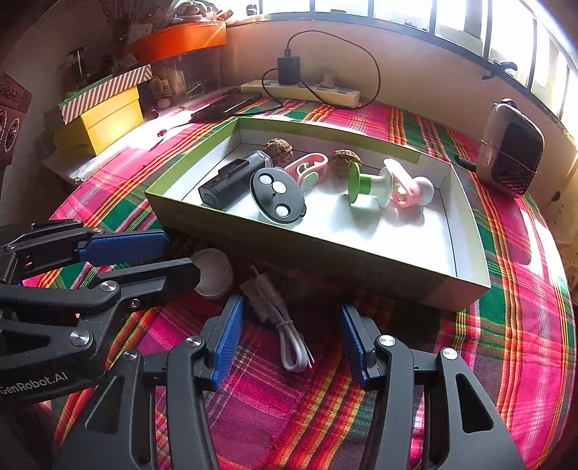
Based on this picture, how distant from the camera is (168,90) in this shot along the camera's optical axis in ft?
1.297

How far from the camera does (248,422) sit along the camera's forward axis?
0.275 feet

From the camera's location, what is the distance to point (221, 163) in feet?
0.713

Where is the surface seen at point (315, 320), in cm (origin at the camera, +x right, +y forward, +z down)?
(1.6, 12.0, 4.4)

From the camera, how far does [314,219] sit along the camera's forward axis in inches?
6.58

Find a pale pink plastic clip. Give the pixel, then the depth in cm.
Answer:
(401, 184), 16.4 cm

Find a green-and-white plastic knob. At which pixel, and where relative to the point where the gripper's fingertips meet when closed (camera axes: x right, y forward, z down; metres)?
[365, 184], offset (0.059, 0.031, -0.081)

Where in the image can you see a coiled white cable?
(289, 340)

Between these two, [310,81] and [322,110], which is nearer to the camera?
[322,110]

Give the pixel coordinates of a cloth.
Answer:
[506, 325]

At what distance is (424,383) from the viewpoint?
0.198 ft

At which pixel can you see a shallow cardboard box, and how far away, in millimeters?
[466, 231], 131 millimeters

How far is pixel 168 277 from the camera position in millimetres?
91

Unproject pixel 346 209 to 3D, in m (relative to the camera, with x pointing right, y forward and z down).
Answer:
(0.048, 0.175, -0.027)

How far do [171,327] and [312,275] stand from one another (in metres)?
0.094

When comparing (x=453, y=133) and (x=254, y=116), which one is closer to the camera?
(x=254, y=116)

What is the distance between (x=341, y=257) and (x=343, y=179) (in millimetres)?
112

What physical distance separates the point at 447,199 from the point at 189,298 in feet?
0.779

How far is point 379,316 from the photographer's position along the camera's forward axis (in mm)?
120

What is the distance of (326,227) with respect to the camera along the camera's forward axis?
0.531 ft

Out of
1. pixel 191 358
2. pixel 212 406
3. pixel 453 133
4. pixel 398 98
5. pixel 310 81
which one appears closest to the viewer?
pixel 191 358

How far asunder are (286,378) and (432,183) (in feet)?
0.746
